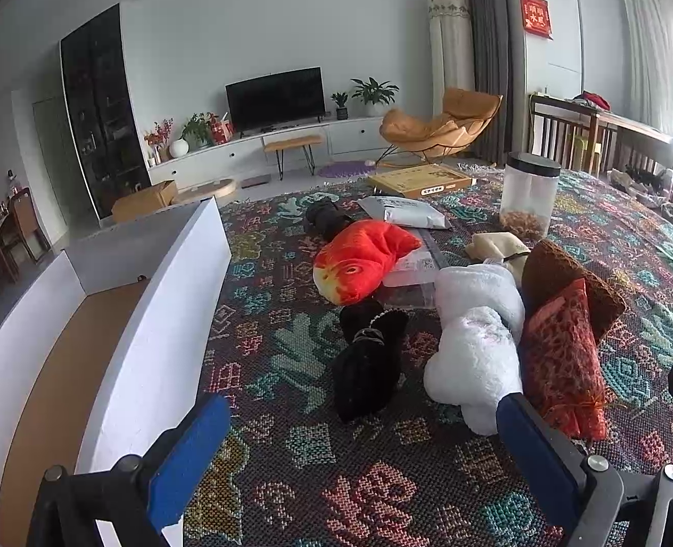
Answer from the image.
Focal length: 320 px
Operator: Say which is more distant from the camera: point [518, 180] or point [339, 54].
Robot: point [339, 54]
Operator: Q: distance between point [602, 334] and point [528, 80]?
Robot: roughly 265.8 centimeters
Operator: Tell me: point [602, 334] or point [528, 80], which is nearer the camera?
Robot: point [602, 334]
Operator: what is distance of point [323, 513] to the camera
Robot: roughly 16.1 centimeters
Operator: How far from the camera would you say point [201, 296] is?
Robot: roughly 32.1 centimeters
Operator: How far is point [518, 180] to point [339, 54]?
Robot: roughly 280.5 centimeters
Operator: In this picture, how far from the camera is point [586, 361]?
Robot: roughly 16.7 centimeters
